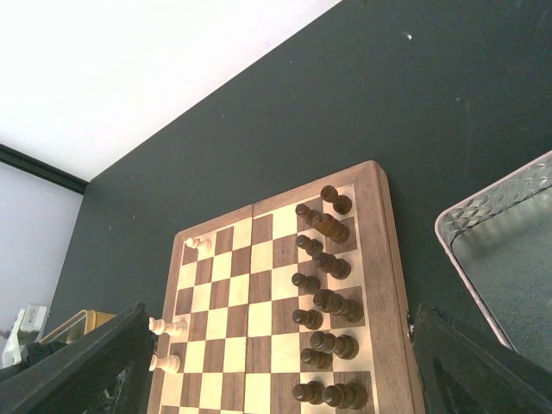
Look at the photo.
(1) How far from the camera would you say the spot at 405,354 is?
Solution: 22.7 cm
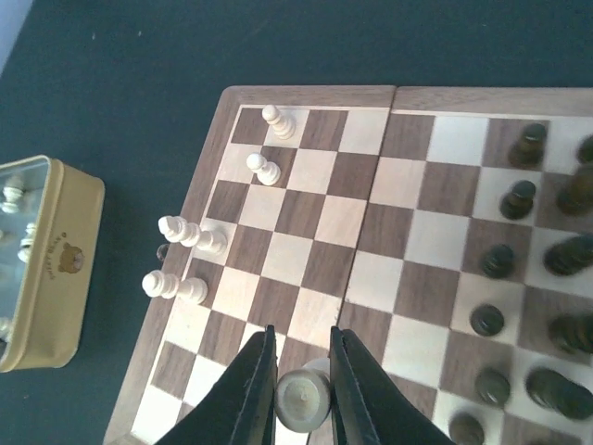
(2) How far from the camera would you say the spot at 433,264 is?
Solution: 19.8 cm
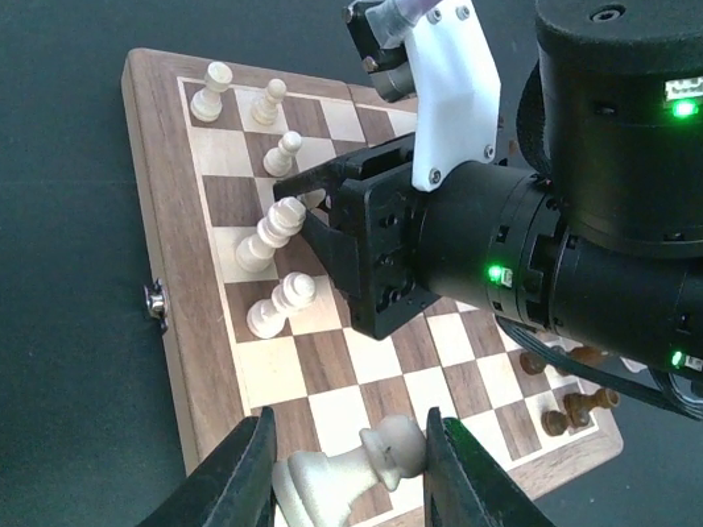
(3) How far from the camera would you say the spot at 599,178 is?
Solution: 12.2 cm
